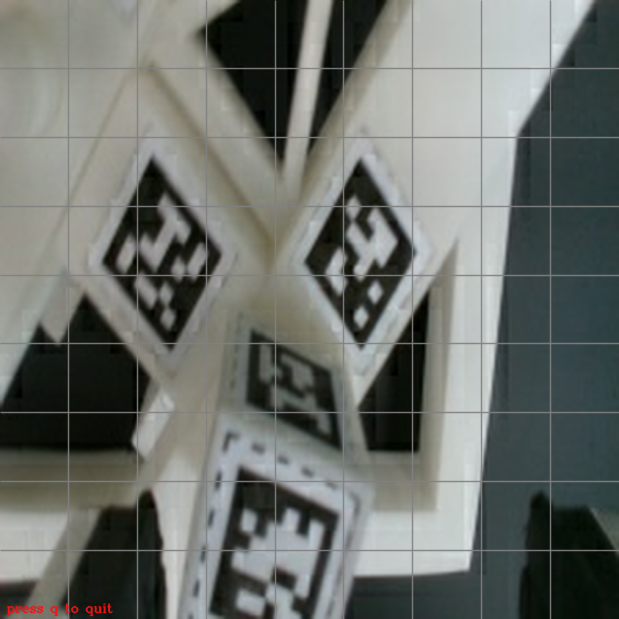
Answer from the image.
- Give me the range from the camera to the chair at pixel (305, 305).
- 105mm
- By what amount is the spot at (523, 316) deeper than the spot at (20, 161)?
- 126mm
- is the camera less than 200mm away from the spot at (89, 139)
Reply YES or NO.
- YES
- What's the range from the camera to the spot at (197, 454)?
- 107mm
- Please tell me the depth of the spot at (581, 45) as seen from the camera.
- 197mm
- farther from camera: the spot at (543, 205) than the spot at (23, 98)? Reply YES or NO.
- YES
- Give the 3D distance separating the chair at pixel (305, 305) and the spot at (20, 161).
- 64mm
